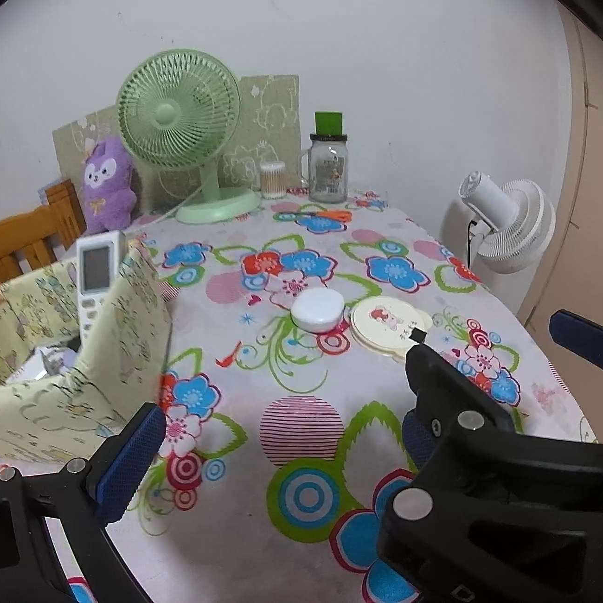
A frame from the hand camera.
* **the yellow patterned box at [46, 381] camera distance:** 10.1 cm.
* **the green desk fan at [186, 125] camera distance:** 33.0 cm.
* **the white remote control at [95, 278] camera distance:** 19.3 cm.
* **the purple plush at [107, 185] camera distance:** 45.8 cm.
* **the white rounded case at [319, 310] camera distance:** 25.5 cm.
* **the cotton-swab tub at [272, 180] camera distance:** 54.1 cm.
